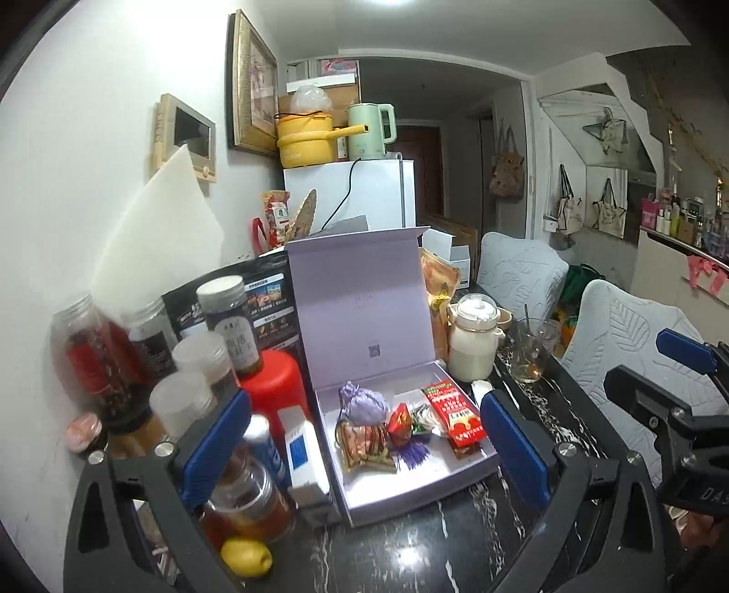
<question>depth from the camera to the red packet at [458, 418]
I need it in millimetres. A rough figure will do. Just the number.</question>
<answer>359</answer>
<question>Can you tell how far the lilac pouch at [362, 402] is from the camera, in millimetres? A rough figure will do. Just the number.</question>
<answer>397</answer>
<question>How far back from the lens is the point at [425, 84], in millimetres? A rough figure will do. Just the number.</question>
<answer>1827</answer>
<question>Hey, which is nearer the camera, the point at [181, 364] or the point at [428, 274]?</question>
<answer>point at [181, 364]</answer>
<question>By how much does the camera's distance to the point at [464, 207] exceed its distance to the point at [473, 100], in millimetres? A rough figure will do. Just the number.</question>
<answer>1182</answer>
